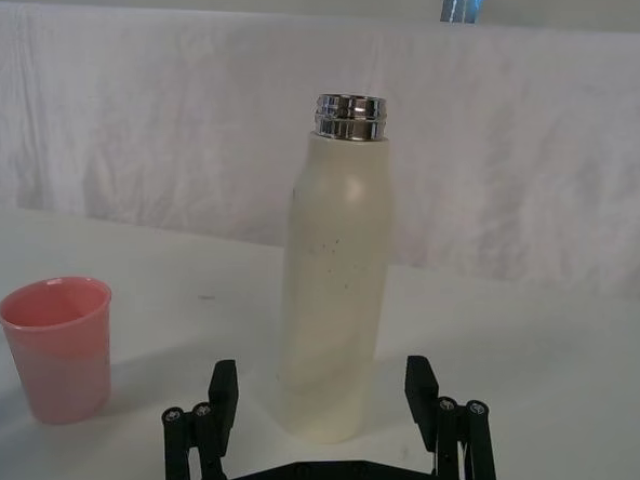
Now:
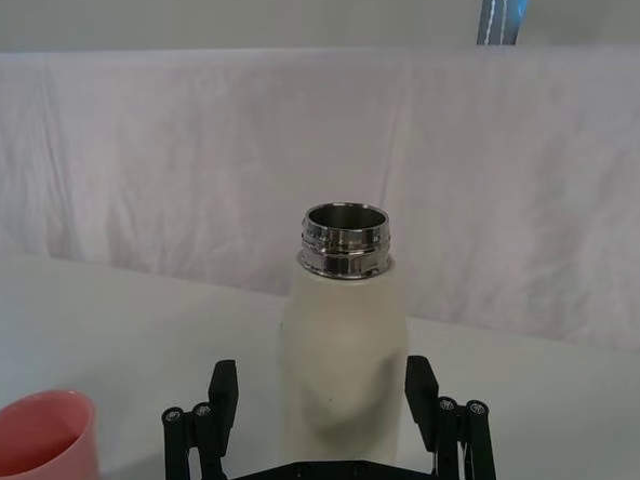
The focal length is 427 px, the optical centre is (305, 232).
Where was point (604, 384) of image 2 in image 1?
[540, 308]
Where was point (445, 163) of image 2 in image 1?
[411, 124]
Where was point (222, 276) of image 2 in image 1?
[199, 230]
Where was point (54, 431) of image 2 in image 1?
[67, 315]
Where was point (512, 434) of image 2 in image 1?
[466, 339]
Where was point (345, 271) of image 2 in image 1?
[352, 133]
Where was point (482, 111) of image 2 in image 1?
[445, 78]
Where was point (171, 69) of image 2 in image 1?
[159, 26]
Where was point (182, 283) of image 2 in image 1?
[162, 232]
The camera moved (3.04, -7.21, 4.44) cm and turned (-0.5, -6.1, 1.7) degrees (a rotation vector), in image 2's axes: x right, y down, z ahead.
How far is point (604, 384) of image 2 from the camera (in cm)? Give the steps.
In image 1: (540, 308)
Lens distortion: small
Corrected for the turn = (540, 308) rotated by (0.5, 6.1, -1.7) degrees = (605, 301)
Shift in y = 301 − 384 = -83 px
Pixels from centre = 301 − 232 = 69 px
Depth = (focal length × move down − pixels from centre × move ahead) ÷ shift = (427 × (-7.21) − 69 × 4.44) ÷ (-83) = (-3078.67 − 306.36) ÷ (-83) = -3385.03 ÷ (-83) = 40.8 cm
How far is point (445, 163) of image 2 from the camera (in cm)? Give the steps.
In image 1: (411, 124)
Lens distortion: small
Corrected for the turn = (411, 124) rotated by (0.5, 6.1, -1.7) degrees = (458, 113)
Shift in y = 113 − 163 = -50 px
Pixels from centre = 113 − 232 = -119 px
Depth = (focal length × move down − pixels from centre × move ahead) ÷ shift = (427 × (-7.21) − (-119) × 4.44) ÷ (-50) = (-3078.67 − (-528.36)) ÷ (-50) = -2550.31 ÷ (-50) = 51.0 cm
